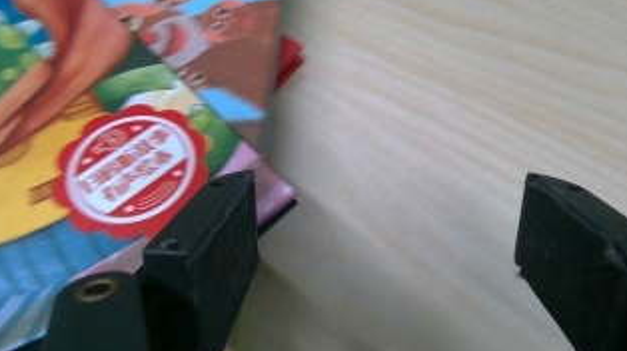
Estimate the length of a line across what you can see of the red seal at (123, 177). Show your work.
Physical size ≈ 3.9 cm
Endpoints: (75, 225), (183, 118)
Size in the image = √((183 − 75)² + (225 − 118)²) = 152 px
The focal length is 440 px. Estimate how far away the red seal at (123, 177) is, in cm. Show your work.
Depth = focal length × physical size / size in the image = 440 × 3.9 / 152 = 11.3 cm
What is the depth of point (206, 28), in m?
0.142
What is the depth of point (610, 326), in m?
0.068
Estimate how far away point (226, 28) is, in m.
0.143
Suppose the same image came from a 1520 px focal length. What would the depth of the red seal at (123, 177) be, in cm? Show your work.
Depth = focal length × physical size / size in the image = 1520 × 3.9 / 152 = 39.0 cm
